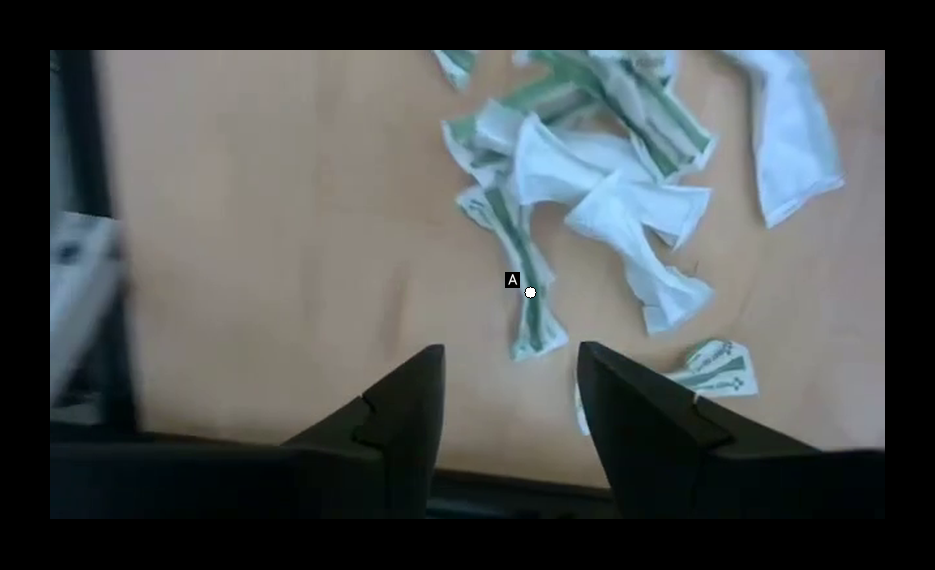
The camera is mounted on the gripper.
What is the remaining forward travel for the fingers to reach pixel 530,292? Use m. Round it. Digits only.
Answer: 0.08
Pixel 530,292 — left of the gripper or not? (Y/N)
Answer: N.
